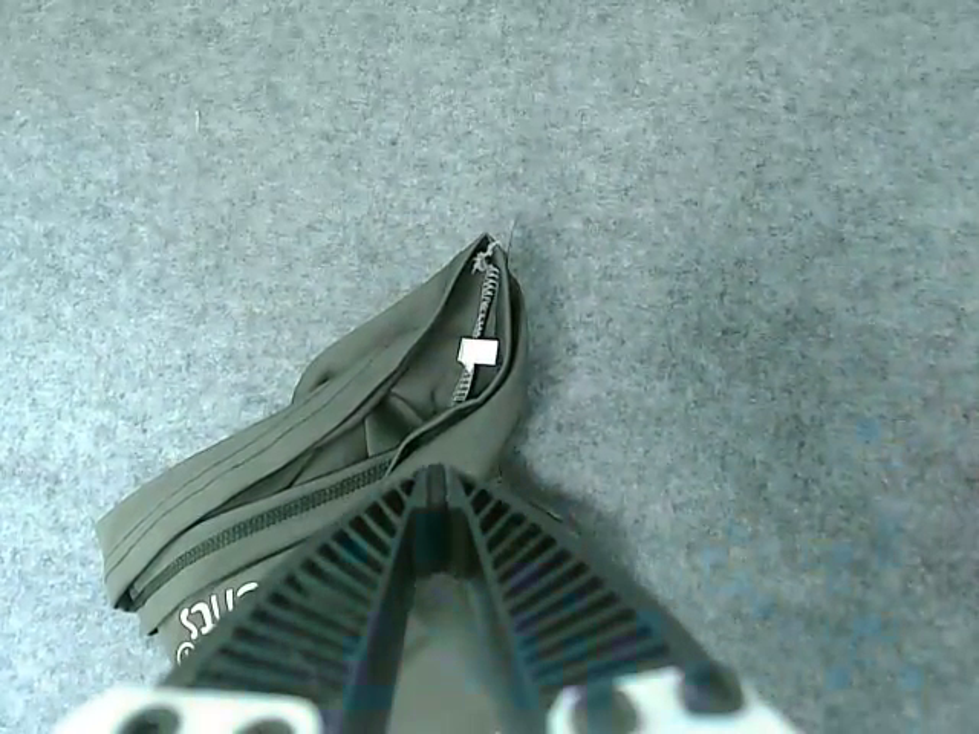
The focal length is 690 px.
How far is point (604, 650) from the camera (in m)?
0.082
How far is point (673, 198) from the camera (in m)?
0.340
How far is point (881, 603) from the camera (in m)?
0.289
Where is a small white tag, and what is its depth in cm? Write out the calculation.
Location: (474, 350)
Edge pixels: (458, 354), (497, 354)
Size in pixels = 497 - 458 = 39 px
Physical size ≈ 1.8 cm
Depth = focal length · physical size / size in pixels = 690 · 1.8 / 39 = 31.8 cm
